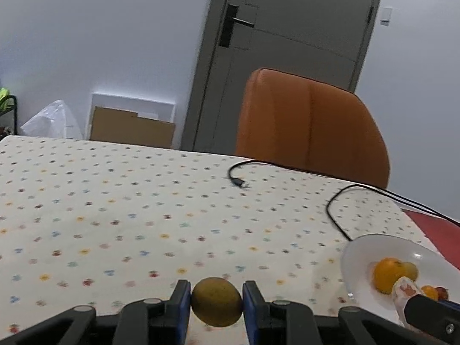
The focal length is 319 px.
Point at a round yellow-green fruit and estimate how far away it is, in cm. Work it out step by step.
Pixel: (217, 302)
Opposite edges: (217, 277), (217, 327)
Size in pixels = 327 - 277 = 50 px
Real size ≈ 2.2 cm
Distance from the camera = focal length · real size / size in pixels = 319 · 2.2 / 50 = 14.0 cm
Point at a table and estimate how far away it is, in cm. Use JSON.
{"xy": [60, 227], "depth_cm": 28.7}
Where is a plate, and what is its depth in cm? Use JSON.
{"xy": [358, 265], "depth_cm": 29.7}
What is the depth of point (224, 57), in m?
1.51
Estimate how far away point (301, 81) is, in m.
0.69
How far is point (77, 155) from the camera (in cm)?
43.1
